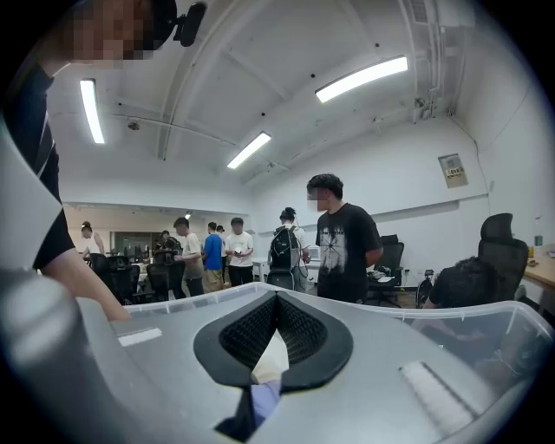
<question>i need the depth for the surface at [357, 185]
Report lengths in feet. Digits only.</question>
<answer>7.3</answer>
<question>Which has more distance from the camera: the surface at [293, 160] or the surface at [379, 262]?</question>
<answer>surface at [293, 160]</answer>
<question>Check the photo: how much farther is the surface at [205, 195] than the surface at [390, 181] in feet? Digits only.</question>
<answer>4.7</answer>
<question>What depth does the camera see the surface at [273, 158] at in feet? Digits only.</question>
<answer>10.5</answer>
